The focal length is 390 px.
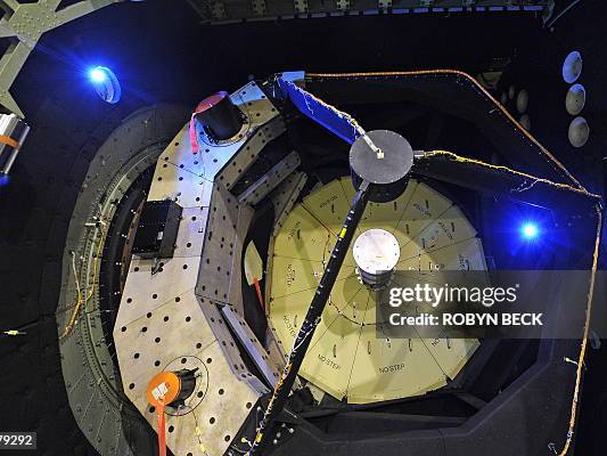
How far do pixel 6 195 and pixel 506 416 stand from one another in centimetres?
294

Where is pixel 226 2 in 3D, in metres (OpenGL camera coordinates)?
(-0.68, 1.99, -3.46)

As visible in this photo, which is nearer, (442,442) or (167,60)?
(442,442)

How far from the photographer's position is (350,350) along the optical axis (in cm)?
373

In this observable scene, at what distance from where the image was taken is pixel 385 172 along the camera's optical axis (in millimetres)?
2033

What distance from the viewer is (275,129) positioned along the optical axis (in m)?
3.39

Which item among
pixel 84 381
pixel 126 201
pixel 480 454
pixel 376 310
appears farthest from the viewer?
pixel 376 310

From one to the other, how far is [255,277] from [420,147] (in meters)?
2.31

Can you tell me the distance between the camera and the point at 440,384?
3.54 metres

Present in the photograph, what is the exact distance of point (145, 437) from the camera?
104 inches

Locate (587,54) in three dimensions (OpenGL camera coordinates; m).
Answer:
(2.01, 1.23, -2.71)

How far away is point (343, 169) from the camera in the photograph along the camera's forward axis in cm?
436

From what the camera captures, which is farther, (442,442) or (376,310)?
(376,310)

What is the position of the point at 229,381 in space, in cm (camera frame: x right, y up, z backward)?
(-43, -90, -230)

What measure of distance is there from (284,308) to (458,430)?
2057mm

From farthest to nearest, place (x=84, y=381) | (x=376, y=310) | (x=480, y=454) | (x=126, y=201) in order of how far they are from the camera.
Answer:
(x=376, y=310)
(x=126, y=201)
(x=84, y=381)
(x=480, y=454)

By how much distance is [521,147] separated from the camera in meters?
3.00

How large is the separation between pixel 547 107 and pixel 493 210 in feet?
3.50

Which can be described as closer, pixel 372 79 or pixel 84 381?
pixel 84 381

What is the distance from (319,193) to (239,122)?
138 cm

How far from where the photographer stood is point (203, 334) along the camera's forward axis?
8.02 feet

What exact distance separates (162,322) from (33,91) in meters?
1.50

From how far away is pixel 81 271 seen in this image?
2601 mm
